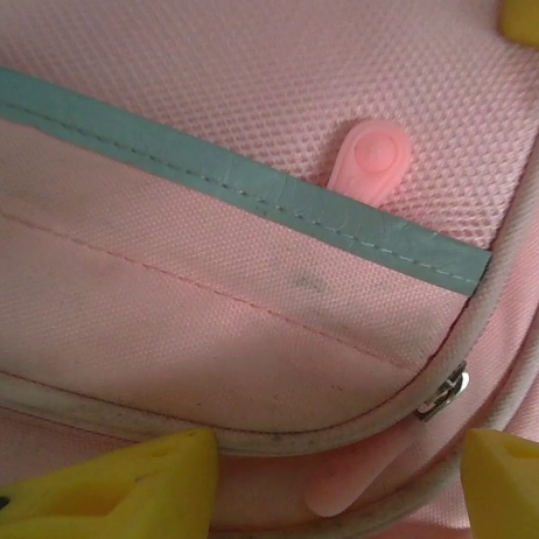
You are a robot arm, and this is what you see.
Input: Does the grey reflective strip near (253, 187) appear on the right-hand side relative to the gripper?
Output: no
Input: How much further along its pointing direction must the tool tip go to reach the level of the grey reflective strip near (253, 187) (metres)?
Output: 0.023 metres
